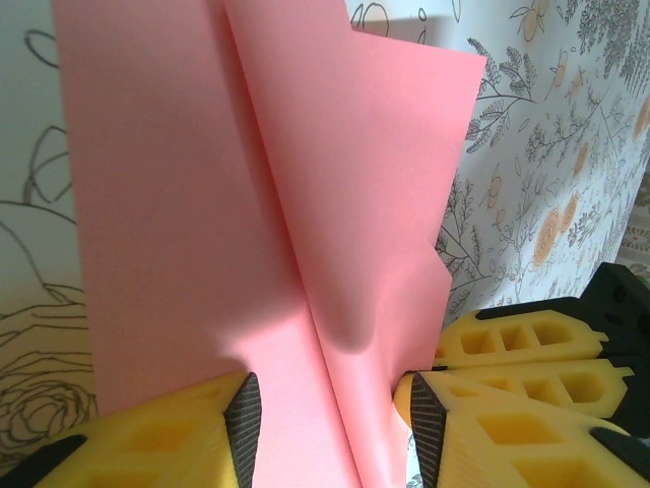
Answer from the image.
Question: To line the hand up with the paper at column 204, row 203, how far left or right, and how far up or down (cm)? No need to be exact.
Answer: left 2 cm / up 5 cm

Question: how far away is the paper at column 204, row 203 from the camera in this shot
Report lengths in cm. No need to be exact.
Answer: 7 cm

